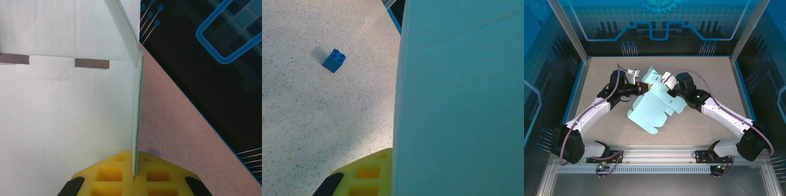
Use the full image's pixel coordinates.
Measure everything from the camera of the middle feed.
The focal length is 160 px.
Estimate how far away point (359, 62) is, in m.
0.455
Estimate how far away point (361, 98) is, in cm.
41.0
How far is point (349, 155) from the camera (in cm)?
32.6
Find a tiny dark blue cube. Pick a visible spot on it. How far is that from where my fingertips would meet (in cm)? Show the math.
Where the fingertips would meet: at (394, 156), depth ≈ 9.3 cm
Tiny dark blue cube: at (334, 60), depth ≈ 34.5 cm
Ahead = object depth - fingertip depth = 34.5 - 9.3 = 25.2 cm
Right of the fingertips ≈ -12.8 cm
Down from the fingertips ≈ -11.5 cm
Straight-line distance = sqrt(ahead^2 + right^2 + down^2) = sqrt(25.2^2 + (-12.8)^2 + (-11.5)^2) = 30.5 cm
